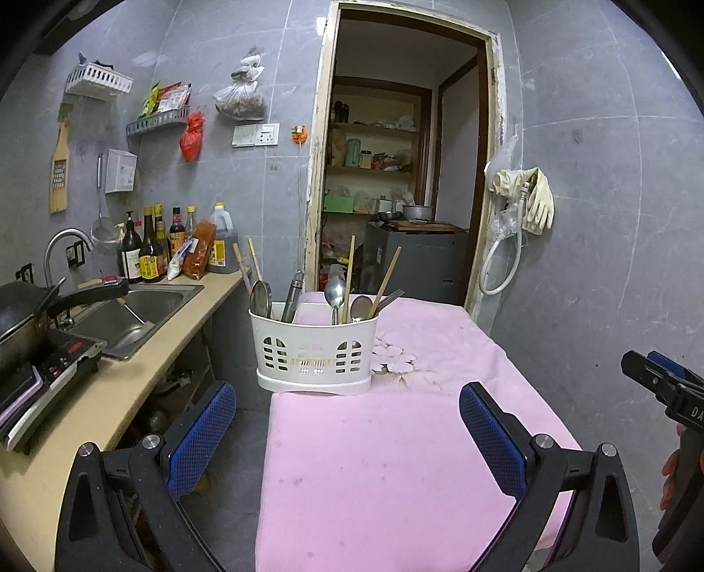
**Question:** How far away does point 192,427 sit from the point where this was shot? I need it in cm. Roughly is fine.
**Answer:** ~7 cm

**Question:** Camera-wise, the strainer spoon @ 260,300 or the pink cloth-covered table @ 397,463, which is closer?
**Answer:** The pink cloth-covered table

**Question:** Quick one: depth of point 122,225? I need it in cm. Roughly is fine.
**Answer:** ~70 cm

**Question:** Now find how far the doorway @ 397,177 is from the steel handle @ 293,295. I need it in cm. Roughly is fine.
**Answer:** ~211 cm

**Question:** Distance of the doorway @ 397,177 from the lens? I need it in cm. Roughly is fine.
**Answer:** ~213 cm

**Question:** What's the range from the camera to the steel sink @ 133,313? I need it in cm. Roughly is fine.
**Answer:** ~66 cm

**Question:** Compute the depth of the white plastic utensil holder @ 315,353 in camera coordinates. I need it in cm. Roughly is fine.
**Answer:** ~37 cm

